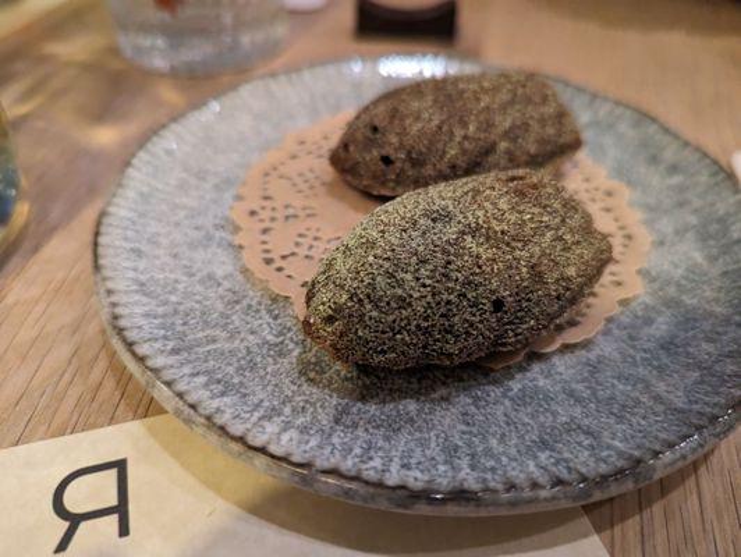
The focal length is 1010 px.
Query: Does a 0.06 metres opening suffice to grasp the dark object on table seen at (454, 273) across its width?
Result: yes
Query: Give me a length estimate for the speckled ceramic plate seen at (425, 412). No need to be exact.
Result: 0.15 metres
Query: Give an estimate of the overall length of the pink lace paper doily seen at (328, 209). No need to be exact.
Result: 0.12 metres
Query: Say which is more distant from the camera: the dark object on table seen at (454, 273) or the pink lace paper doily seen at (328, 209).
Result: the pink lace paper doily
